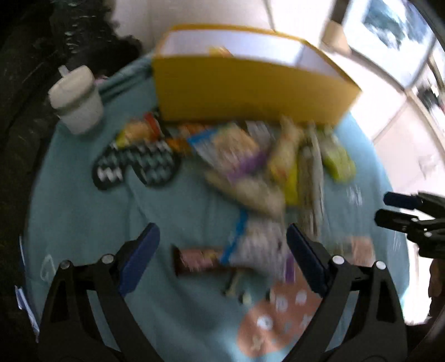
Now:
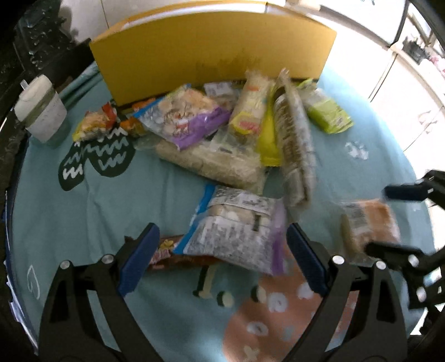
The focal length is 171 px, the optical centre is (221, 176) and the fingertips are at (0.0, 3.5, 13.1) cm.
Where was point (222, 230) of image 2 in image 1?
[257, 249]
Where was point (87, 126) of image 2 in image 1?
[132, 135]
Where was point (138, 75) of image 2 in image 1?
[191, 100]
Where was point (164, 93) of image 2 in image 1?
[211, 120]
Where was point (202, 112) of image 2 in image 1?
[248, 153]
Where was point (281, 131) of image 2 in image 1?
[303, 177]
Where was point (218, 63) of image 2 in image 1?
[260, 106]
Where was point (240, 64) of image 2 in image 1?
[277, 108]
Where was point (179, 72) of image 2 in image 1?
[227, 106]
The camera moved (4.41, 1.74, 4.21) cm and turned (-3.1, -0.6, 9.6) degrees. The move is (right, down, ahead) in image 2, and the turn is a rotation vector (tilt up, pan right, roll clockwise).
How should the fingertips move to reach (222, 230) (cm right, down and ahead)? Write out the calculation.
Same point in image 1: (257, 249)
Lens distortion: small
Corrected for the turn = (257, 249) rotated by (3.1, 0.6, -9.6) degrees = (269, 232)
Shift in x = 269 - 222 = 47 px
Pixels from centre = 269 - 221 = 48 px
Depth = (focal length * move right - pixels from centre * move ahead) / shift = (171 * 4.41 - 48 * 4.21) / 47 = (754.11 - 202.08) / 47 = 552.03 / 47 = 11.7 cm
Right of the camera = (x - centre x) * depth / focal length = (222 - 221) * 11.7 / 171 = 0.1 cm
Down from the camera = (y - centre y) * depth / focal length = (230 - 176) * 11.7 / 171 = 3.7 cm
Offset = (right, down, depth) - fingertips = (0.1, 3.7, 11.7) - (0.0, 3.5, 13.1) = (0.1, 0.2, -1.4) cm
Is that point where the fingertips would close? yes
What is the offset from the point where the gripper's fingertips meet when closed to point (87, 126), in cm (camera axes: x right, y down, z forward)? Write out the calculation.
Same point in image 1: (132, 135)
Lens distortion: too large to triangulate
Depth: about 16.2 cm
Right of the camera: about -17.3 cm
Down from the camera: about -6.4 cm
Offset = (right, down, depth) - fingertips = (-17.3, -6.4, 16.2) - (0.0, 3.5, 13.1) = (-17.3, -9.9, 3.1) cm
Is that point where the fingertips would close? no
